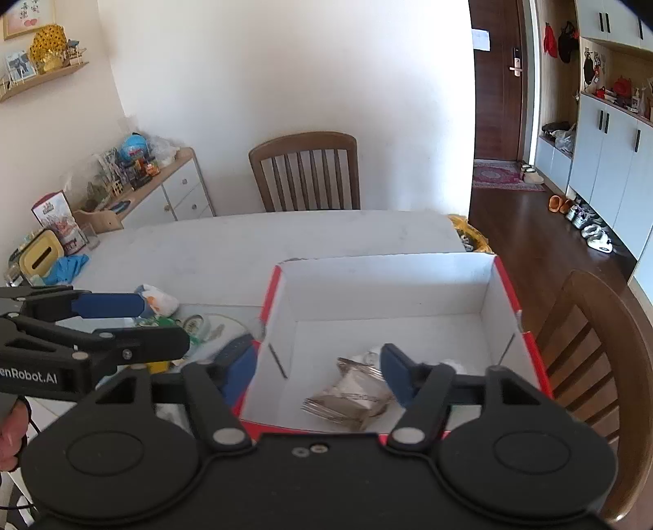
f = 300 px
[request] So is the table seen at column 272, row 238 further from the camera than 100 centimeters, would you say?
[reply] no
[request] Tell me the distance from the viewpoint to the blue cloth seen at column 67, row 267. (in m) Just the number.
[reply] 0.681
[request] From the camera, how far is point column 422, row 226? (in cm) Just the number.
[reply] 58.8
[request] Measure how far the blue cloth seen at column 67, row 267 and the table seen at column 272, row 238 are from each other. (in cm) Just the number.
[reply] 66.4
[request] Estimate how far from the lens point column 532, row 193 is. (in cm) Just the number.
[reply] 211.4
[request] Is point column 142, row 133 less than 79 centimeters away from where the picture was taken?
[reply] no
